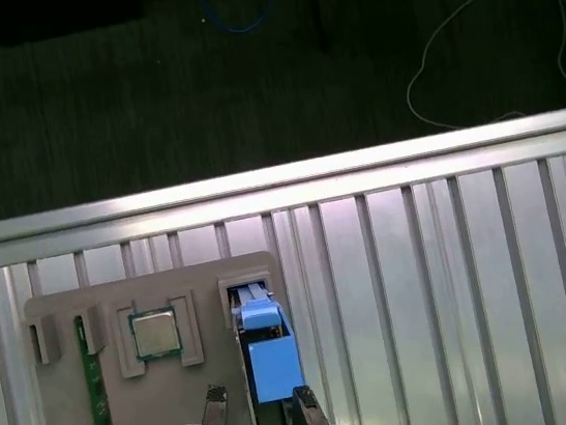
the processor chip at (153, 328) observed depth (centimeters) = 31
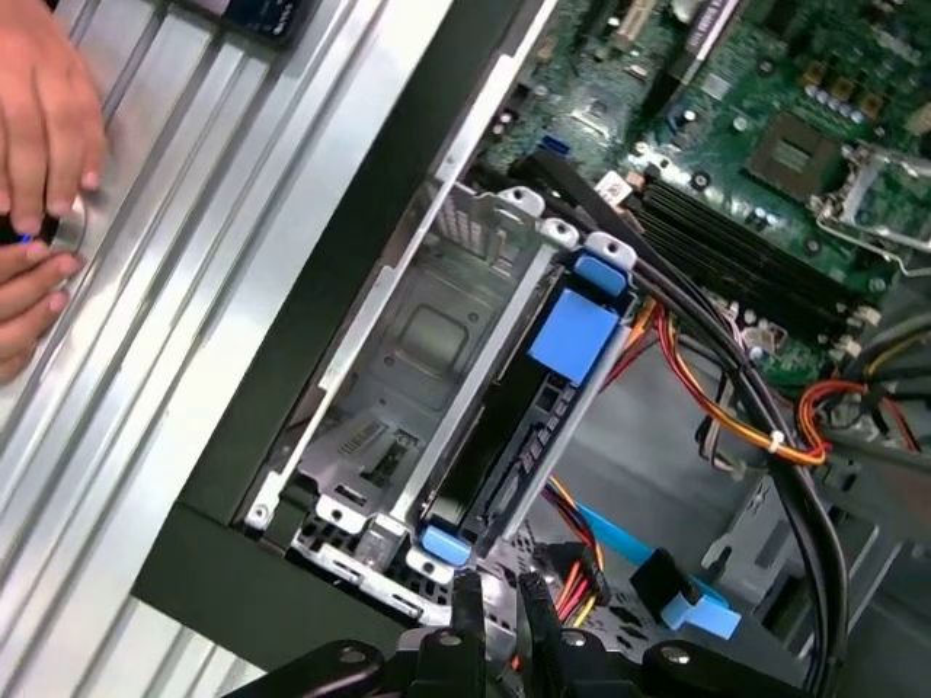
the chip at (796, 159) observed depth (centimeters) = 33
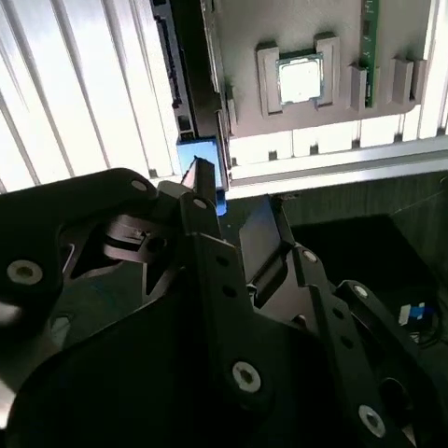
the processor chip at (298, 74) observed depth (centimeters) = 30
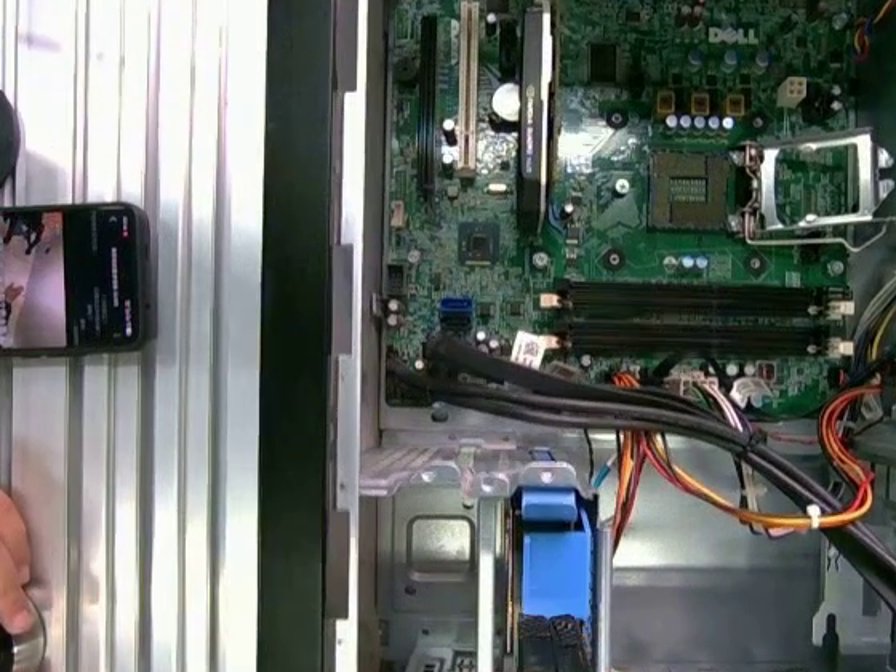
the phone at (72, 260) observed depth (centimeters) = 33
